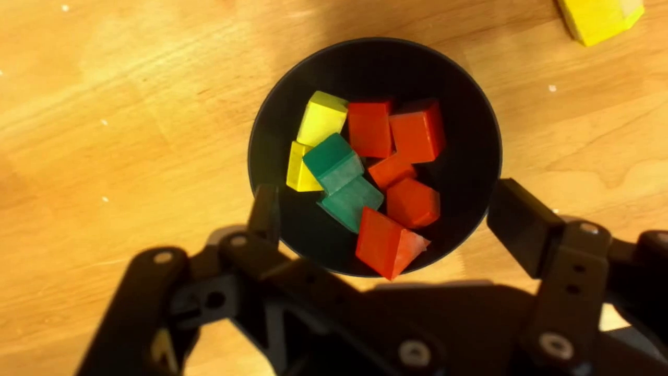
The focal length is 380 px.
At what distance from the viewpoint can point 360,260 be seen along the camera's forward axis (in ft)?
0.96

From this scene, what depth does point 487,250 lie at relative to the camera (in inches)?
13.23

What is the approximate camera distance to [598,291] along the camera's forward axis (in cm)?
8.2

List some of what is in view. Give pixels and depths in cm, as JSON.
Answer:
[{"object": "black bowl", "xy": [376, 62], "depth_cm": 27.2}]

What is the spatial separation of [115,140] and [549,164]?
0.37m

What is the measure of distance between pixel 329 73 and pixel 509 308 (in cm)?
22.5

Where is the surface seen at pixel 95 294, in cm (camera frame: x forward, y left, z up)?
(39.7, 24.8, -10.7)

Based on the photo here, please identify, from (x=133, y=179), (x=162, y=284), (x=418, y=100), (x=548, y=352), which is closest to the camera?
(x=548, y=352)

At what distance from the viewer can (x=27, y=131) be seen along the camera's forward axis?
0.35 m

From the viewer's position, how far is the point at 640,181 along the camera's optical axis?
0.30 m

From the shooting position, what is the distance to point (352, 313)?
76 mm

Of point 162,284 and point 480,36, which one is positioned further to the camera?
point 480,36

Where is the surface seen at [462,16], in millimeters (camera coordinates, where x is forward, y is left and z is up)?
(279, -93, 126)

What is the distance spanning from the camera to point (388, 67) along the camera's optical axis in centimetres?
27.5

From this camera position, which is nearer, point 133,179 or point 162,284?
point 162,284

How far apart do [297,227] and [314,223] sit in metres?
0.02

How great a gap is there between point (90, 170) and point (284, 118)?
20.3 cm

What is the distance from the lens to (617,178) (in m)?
0.30
